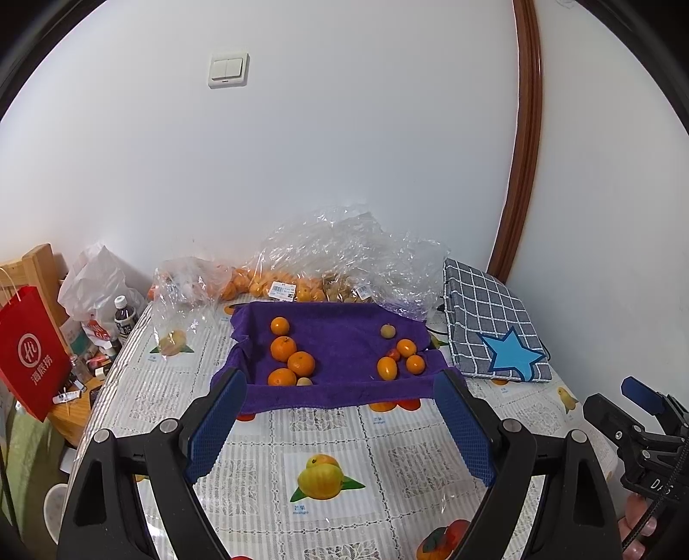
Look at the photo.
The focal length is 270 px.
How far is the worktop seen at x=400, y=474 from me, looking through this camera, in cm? 27.1
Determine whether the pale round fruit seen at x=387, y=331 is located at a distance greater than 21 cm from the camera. yep
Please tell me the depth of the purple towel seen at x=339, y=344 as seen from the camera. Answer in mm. 468
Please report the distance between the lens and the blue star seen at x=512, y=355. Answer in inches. 17.6
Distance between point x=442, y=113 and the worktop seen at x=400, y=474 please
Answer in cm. 75.4
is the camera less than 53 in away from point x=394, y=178 yep
